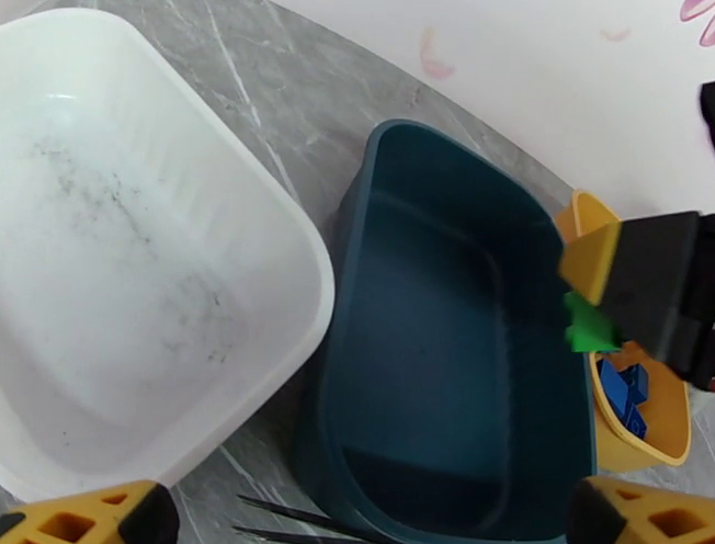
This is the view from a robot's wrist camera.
Tell me by how much point (94, 92) is farther from the camera than point (694, 527). Answer in centimeters. Digits only. Answer: 17.5
Tell me by how much point (457, 257) is farther from the camera than point (87, 160). Answer in centimeters. Digits only. Answer: 11.2
Tell me by how much point (93, 117) is farther from the camera than point (18, 242). Answer in centimeters. Digits only. Answer: 5.5
Tell me the distance from the camera to point (510, 394). Answer in centimeters. Digits only. Answer: 28.4
Give me the direct distance from point (694, 527) to point (18, 242). Answer in centimeters. Digits only. Answer: 27.1
